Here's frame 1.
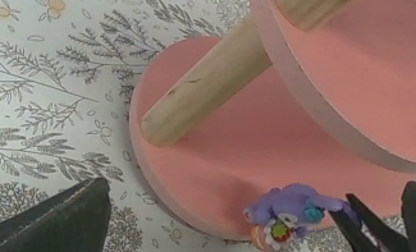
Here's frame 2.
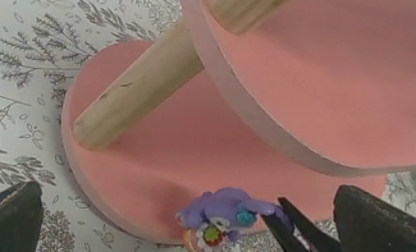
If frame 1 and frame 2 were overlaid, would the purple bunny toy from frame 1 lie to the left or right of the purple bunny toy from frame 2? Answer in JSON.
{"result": "right"}
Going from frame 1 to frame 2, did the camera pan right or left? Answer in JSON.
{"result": "right"}
